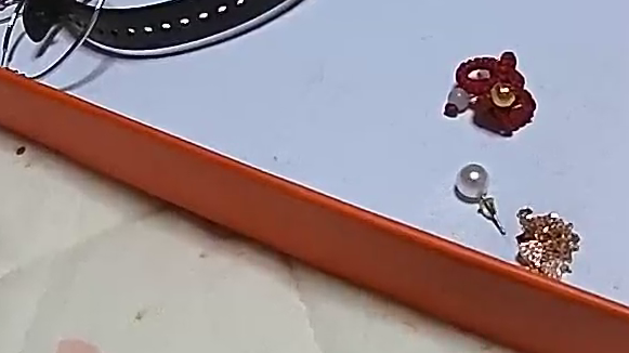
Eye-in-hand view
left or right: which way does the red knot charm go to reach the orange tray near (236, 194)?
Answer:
left
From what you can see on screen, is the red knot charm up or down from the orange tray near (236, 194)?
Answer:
up
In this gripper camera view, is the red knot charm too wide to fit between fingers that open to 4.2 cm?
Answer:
no
